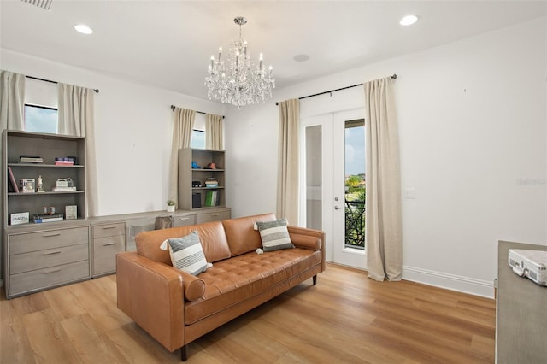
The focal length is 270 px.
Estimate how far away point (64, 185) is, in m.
3.723
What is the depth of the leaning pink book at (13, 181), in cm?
332.4
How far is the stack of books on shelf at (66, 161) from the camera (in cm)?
373.0
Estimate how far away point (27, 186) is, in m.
3.432
